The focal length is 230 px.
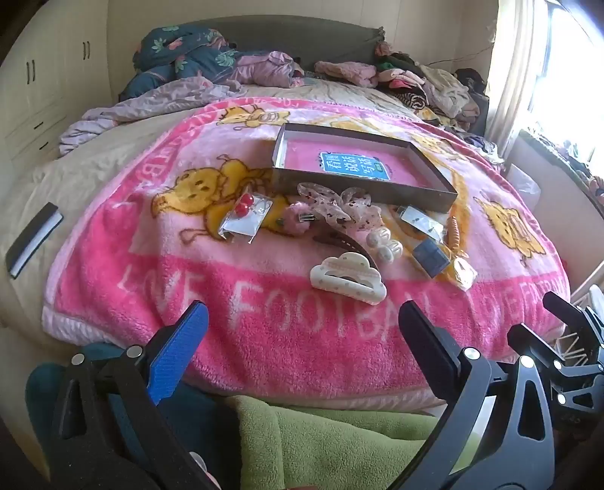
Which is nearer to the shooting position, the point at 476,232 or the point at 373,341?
the point at 373,341

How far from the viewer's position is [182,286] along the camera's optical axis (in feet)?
0.687

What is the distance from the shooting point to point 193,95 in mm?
751

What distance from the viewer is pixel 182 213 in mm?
264

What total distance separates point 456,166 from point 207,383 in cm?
72.4

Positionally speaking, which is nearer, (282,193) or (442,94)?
(282,193)

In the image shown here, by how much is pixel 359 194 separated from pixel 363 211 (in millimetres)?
53

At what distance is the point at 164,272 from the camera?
0.690ft

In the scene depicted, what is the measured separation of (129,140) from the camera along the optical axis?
1.699ft

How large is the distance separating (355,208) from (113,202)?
1.213ft

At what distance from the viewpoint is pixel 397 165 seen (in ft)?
1.446

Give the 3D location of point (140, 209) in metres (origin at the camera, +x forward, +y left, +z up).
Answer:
(0.277, 0.232, 0.045)

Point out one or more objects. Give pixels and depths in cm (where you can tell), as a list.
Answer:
- pink blanket [264,324]: 20.2 cm
- cloud clip [348,277]: 22.0 cm
- open box [362,170]: 40.0 cm
- bed [94,177]

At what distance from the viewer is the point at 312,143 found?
18.28 inches

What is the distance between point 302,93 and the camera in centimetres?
100.6

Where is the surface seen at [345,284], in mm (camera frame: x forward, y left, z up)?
(212, -41, -41)

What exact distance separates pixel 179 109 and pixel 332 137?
66.5 cm

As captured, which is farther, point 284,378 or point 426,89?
point 426,89
